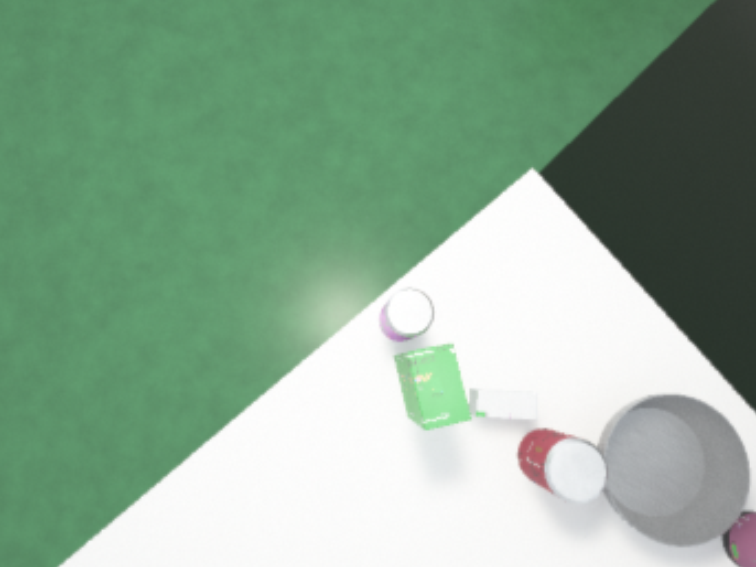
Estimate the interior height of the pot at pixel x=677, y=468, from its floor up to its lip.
6.2 cm
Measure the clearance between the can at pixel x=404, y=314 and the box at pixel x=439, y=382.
1.4 cm
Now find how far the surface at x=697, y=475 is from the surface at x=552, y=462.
24.1 cm
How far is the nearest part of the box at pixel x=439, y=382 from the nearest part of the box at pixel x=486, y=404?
3.0 cm
